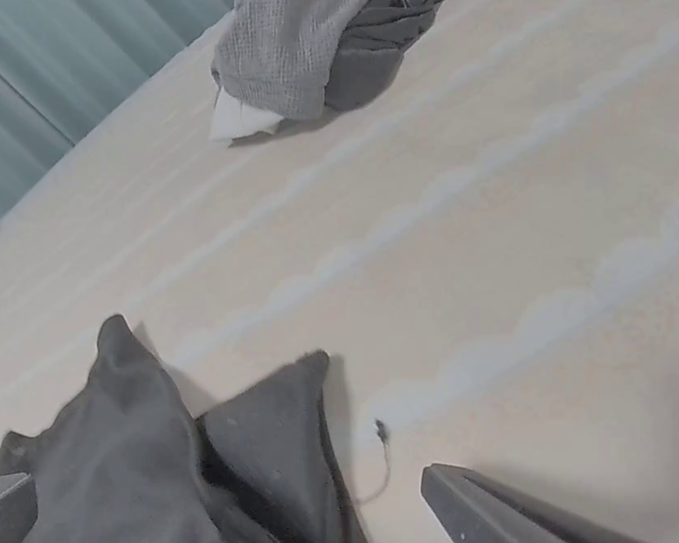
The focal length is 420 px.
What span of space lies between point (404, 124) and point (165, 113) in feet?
1.688

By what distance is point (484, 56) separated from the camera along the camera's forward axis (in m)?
0.238

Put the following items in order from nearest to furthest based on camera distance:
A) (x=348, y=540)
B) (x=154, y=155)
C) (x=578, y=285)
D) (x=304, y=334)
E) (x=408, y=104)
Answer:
(x=348, y=540) → (x=578, y=285) → (x=304, y=334) → (x=408, y=104) → (x=154, y=155)

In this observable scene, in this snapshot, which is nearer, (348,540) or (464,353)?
(348,540)

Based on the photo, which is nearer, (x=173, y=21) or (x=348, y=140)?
(x=348, y=140)

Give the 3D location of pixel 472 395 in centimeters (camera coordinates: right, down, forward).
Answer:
(4.2, 3.7, 13.0)

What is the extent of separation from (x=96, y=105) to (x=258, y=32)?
1431 mm

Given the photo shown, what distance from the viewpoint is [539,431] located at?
11.4 cm

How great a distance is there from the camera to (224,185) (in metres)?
0.305

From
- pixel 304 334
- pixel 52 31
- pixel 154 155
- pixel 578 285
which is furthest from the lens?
pixel 52 31

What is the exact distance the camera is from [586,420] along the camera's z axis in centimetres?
11.0

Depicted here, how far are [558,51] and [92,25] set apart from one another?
59.56 inches

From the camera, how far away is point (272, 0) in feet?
0.788

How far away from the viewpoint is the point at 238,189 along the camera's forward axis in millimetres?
286

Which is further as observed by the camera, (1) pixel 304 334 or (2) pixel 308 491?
(1) pixel 304 334

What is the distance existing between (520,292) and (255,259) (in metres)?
0.135

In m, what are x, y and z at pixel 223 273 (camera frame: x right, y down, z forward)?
(-0.065, 0.001, 0.234)

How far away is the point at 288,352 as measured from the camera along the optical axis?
17.6 cm

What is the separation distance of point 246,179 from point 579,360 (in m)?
0.237

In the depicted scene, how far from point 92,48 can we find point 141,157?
3.588ft

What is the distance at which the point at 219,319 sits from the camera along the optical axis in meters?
0.210

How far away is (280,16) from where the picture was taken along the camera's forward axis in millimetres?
242

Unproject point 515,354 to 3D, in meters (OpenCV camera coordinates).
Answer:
(0.055, 0.025, 0.132)
